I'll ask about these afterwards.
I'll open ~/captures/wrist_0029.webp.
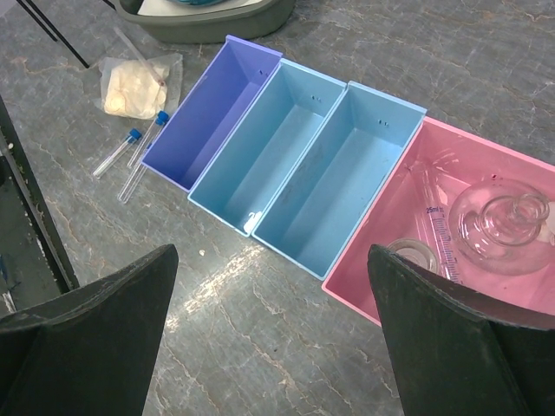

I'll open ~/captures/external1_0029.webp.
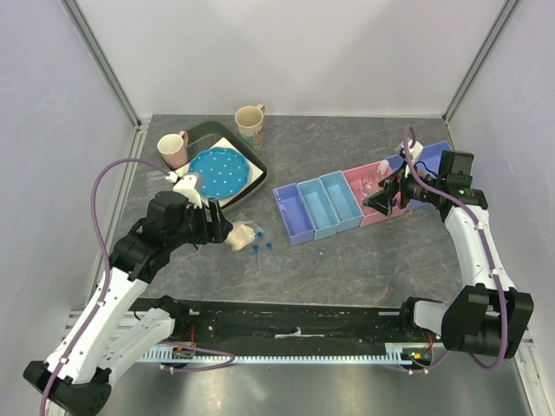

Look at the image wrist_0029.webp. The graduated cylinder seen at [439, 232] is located 208 millimetres from the end effector's fingertips.
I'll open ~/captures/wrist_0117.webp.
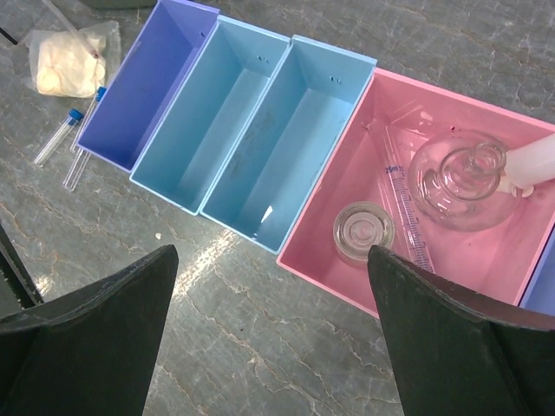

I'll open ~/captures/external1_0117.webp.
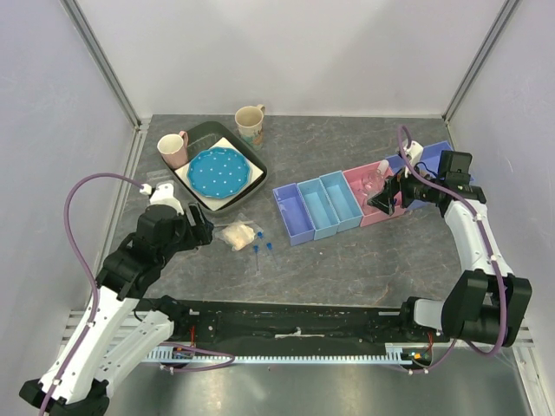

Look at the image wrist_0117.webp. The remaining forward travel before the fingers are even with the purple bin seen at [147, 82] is 251 millimetres.
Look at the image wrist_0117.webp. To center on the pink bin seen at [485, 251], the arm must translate right.
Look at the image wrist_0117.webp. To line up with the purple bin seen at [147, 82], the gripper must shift left.
